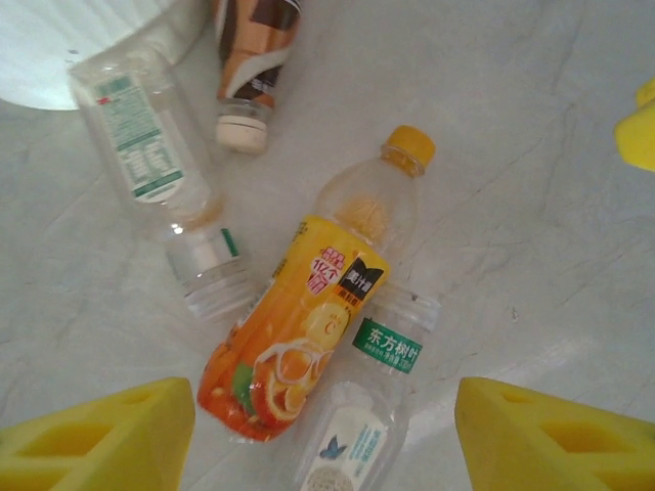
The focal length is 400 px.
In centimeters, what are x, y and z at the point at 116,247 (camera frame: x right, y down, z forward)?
(-14.2, 0.0, 27.7)

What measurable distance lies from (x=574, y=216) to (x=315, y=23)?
0.23 m

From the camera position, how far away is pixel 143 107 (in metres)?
0.23

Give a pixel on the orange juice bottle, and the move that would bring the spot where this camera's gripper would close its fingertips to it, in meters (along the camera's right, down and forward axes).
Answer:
(318, 308), offset (-0.002, -0.002, 0.126)

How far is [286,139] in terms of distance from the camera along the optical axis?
284 millimetres

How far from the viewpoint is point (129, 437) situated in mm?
65

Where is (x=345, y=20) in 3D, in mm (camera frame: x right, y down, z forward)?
(17, -165, 291)

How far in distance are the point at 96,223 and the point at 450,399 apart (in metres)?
0.27

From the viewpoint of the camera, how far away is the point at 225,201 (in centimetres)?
28.1

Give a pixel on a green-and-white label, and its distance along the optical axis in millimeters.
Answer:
(155,174), 222 millimeters

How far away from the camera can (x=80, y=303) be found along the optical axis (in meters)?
0.27

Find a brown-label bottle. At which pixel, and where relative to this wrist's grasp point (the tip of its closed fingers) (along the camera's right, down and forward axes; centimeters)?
(251, 61), offset (-4.4, -14.9, 15.4)

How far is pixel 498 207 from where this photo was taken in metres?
0.28

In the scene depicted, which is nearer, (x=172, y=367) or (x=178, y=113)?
(x=178, y=113)

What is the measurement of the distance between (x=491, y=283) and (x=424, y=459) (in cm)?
13.0

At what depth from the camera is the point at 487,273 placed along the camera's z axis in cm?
28.2

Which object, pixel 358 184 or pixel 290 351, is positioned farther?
pixel 358 184

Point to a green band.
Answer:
(388, 346)

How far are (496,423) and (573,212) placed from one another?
10.47 inches

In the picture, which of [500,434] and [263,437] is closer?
[500,434]

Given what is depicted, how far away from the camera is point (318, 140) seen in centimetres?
28.5
